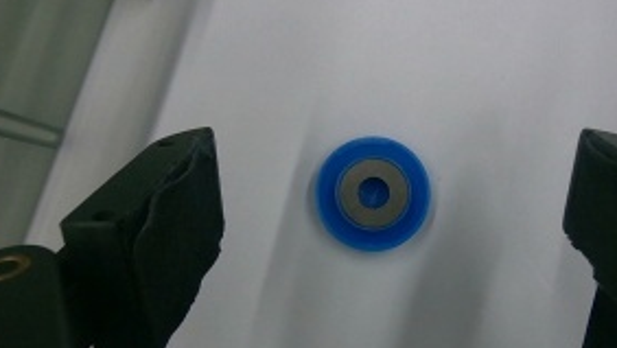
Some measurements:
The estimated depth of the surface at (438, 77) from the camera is 130mm.
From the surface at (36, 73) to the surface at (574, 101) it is 148mm.
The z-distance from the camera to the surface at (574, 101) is 127mm.
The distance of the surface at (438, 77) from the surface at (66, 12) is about 104mm.
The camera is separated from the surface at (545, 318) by 122mm.
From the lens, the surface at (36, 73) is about 136mm away.
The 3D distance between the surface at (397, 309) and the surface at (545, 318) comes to 41mm.
